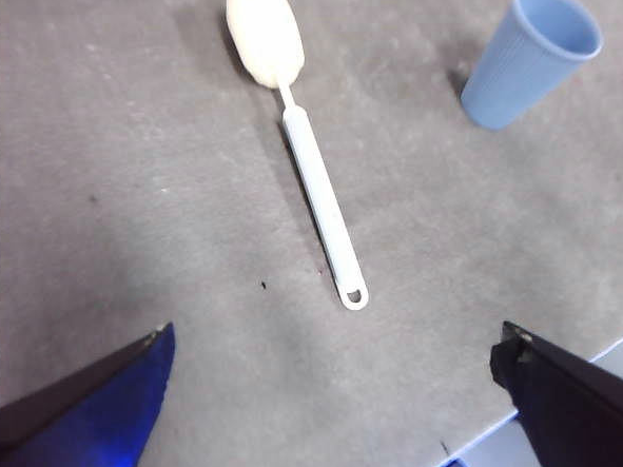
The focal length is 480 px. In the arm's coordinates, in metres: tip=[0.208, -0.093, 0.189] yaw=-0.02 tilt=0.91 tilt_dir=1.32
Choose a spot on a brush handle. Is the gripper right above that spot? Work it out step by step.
Brush handle: pixel (349, 281)
Where the gripper would land: (252, 445)
Offset right in the picture ≈ 0.058 m
Offset up in the picture ≈ 0.107 m
Picture right, in the arm's axes = (cos(yaw), sin(yaw)) = (cos(-0.02), sin(-0.02)) = (1.000, -0.020)
Picture up, in the arm's axes = (-sin(yaw), cos(yaw)) = (0.020, 1.000)
Move = offset right × picture right + offset up × picture up = 0.058 × (1.000, -0.020) + 0.107 × (0.020, 1.000) = (0.060, 0.106) m
Goal = tip + move = (0.208, -0.093) + (0.060, 0.106) = (0.268, 0.013) m
Distance to move = √(0.060² + 0.106²) = 0.122 m
Lined up (within 0.02 m)? 0.122 ≥ 0.02, so no
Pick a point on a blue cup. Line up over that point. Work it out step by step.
Blue cup: pixel (532, 50)
Where the gripper would land: (252, 445)
Offset right in the picture ≈ 0.181 m
Offset up in the picture ≈ 0.279 m
Picture right, in the arm's axes = (cos(yaw), sin(yaw)) = (cos(-0.02), sin(-0.02)) = (1.000, -0.020)
Picture up, in the arm's axes = (-sin(yaw), cos(yaw)) = (0.020, 1.000)
Move = offset right × picture right + offset up × picture up = 0.181 × (1.000, -0.020) + 0.279 × (0.020, 1.000) = (0.187, 0.275) m
Goal = tip + move = (0.208, -0.093) + (0.187, 0.275) = (0.395, 0.182) m
Distance to move = √(0.187² + 0.275²) = 0.333 m
Already lined up (within 0.02 m)? 0.333 ≥ 0.02, so no
